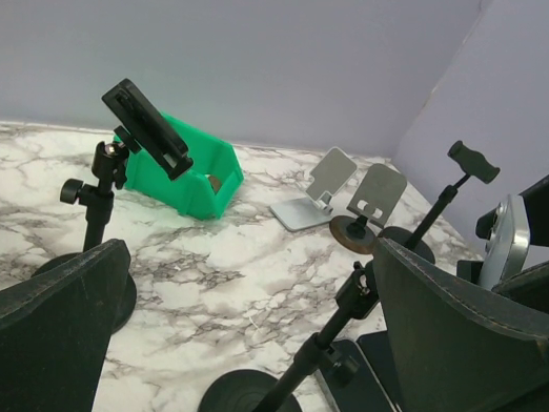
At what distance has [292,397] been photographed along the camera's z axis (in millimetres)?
440

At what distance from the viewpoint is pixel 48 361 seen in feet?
0.313

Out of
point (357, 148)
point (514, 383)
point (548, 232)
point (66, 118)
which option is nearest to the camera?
point (514, 383)

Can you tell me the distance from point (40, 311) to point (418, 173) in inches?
40.46

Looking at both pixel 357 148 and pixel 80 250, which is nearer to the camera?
pixel 80 250

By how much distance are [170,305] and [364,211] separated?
1.169 ft

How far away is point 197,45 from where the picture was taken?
0.675 m

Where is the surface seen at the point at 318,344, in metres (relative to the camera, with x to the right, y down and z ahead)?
(0.034, 0.109, 0.326)

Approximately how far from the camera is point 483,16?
0.884 metres

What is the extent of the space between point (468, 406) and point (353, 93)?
2.840 ft

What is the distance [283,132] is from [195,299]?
18.95 inches

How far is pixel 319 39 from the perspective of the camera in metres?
0.761

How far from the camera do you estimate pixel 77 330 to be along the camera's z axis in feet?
0.358

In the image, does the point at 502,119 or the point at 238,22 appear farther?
the point at 502,119

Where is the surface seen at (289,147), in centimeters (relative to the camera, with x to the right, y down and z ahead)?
(3.4, -13.0, 91.6)

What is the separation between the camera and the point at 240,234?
24.67 inches

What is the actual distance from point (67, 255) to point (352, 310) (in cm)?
33.7

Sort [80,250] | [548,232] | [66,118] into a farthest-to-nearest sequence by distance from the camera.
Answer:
[66,118] → [80,250] → [548,232]

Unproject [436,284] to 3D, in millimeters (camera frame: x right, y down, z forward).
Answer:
(39, 19, 99)

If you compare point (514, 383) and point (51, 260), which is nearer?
point (514, 383)

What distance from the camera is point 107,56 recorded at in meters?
0.629

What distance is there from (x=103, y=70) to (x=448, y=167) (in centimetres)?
75.5

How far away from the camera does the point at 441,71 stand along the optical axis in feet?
3.130
